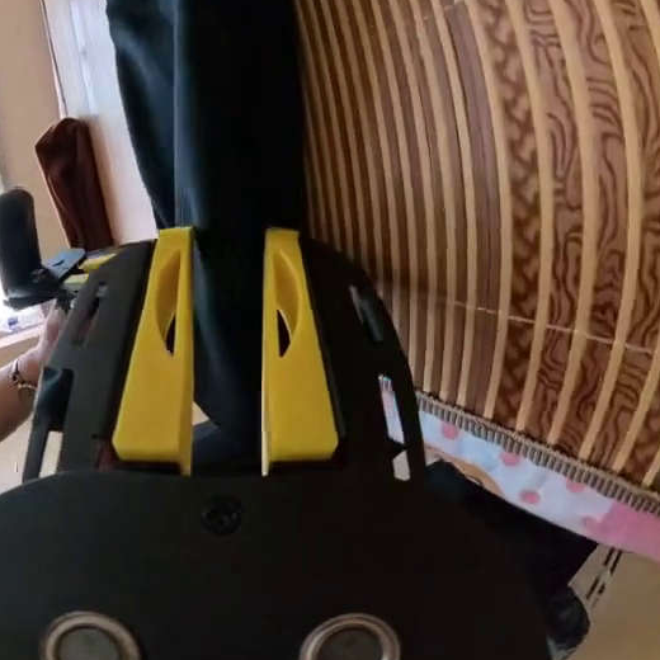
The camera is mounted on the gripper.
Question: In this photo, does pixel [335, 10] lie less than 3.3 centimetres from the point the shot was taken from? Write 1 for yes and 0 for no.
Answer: 0

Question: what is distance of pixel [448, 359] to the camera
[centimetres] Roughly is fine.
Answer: 11

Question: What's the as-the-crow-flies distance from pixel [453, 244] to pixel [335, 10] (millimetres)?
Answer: 76

